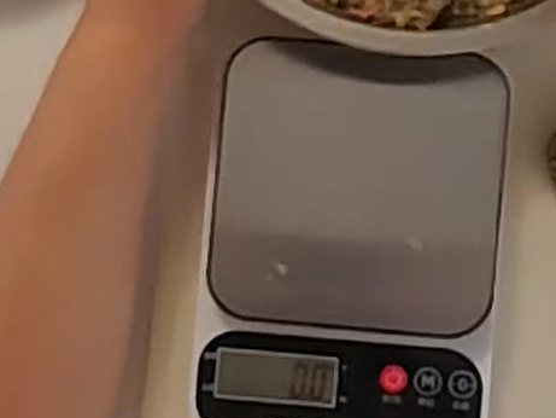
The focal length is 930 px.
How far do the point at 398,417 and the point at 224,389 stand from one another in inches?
3.04

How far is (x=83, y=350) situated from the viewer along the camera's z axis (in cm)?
38.2

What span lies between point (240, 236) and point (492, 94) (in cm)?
12.2

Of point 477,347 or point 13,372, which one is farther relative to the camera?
point 477,347

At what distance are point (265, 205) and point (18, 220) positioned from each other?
10.3cm

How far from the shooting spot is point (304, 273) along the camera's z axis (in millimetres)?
398

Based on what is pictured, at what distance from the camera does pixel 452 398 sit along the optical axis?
15.91 inches

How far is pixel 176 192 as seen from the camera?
0.427 metres

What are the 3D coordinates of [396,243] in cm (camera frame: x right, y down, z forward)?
(5.1, 1.5, 39.9)

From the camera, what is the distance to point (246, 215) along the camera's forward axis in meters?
0.397

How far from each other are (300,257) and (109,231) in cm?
8.2

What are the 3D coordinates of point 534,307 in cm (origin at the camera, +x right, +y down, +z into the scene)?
(11.8, 4.5, 42.7)

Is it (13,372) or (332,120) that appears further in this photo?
(332,120)

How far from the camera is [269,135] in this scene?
399 mm

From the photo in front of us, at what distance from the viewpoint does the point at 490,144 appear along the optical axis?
0.396 metres

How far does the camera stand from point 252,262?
0.397 m

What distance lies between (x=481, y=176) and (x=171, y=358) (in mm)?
163

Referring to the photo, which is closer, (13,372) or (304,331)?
(13,372)

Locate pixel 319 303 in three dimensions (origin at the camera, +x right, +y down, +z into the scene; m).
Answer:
(0.018, 0.041, 0.400)

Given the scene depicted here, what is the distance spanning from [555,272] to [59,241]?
0.729 feet

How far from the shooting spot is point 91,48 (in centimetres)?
36.1
